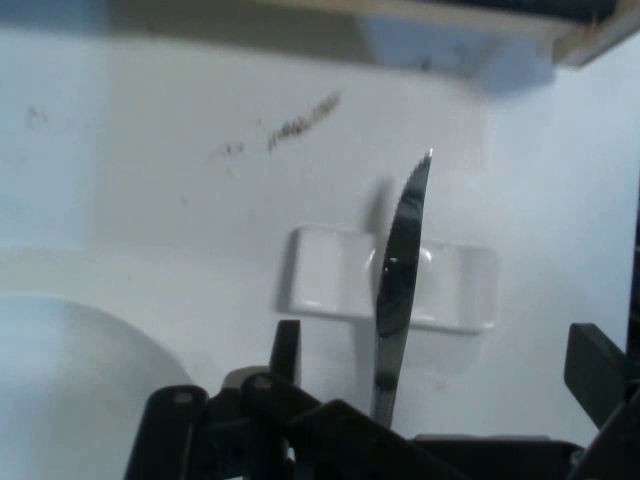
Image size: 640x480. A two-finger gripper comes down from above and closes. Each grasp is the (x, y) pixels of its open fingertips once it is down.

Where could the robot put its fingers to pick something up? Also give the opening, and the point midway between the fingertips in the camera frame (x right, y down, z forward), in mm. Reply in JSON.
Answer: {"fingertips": [[349, 344], [510, 262]], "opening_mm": 89, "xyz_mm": [53, 30, 290]}

